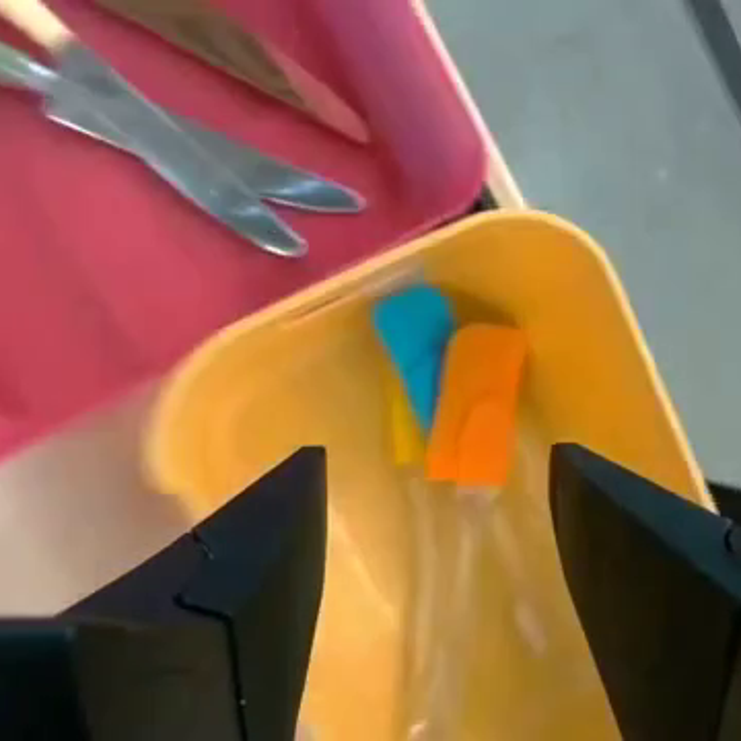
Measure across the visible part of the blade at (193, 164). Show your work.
Real span ~ 10.4 cm
Opposite edges: (57, 64), (305, 247)
Span in pixels = sqrt((305 - 57)**2 + (247 - 64)**2) = 308 px
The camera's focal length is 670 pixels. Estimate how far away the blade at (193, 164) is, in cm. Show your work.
Distance = focal length * real span / span in pixels = 670 * 10.4 / 308 = 22.6 cm
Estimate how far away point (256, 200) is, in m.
0.248
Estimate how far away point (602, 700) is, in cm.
26.0
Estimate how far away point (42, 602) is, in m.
0.227
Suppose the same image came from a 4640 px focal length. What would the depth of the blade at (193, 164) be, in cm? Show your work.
Distance = focal length * real span / span in pixels = 4640 * 10.4 / 308 = 156.7 cm
